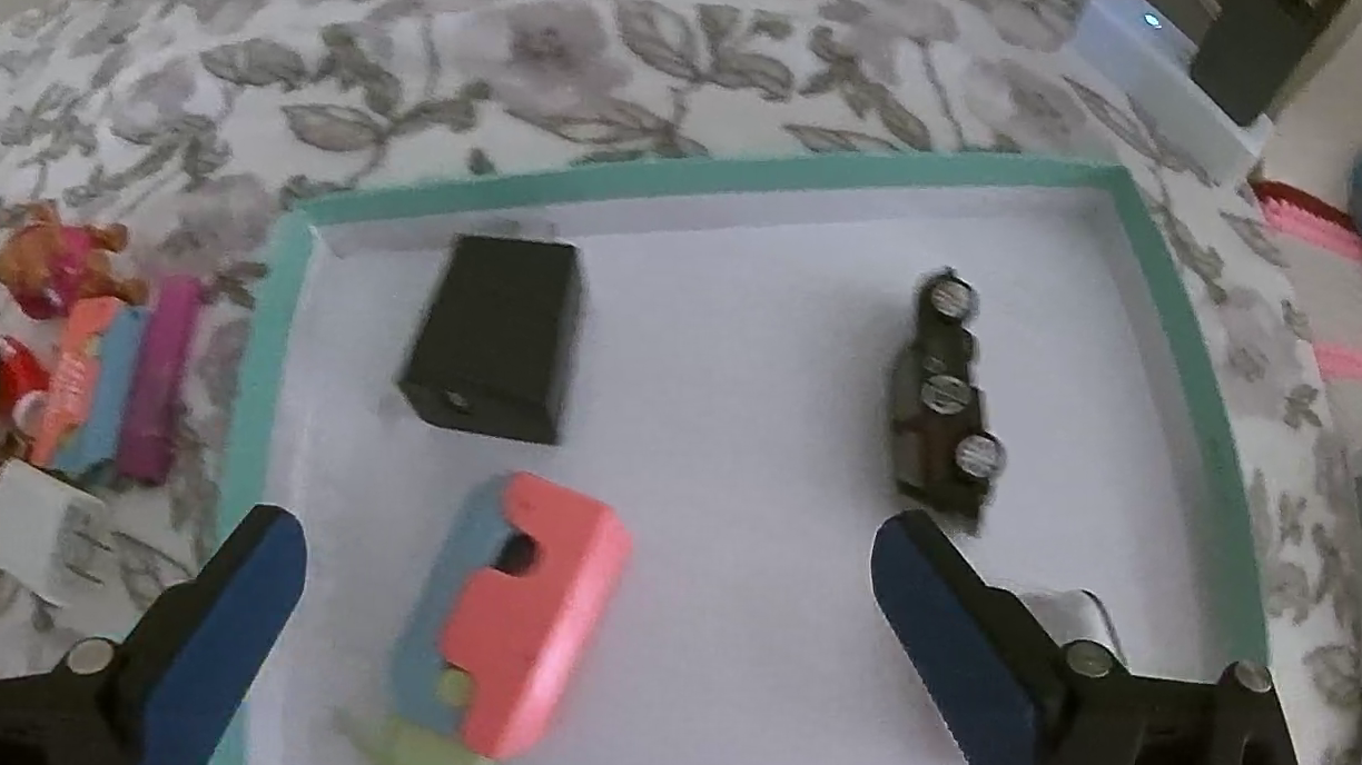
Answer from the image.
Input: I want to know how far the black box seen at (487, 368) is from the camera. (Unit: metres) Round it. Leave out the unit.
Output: 0.17
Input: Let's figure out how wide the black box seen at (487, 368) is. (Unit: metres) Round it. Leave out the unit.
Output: 0.04
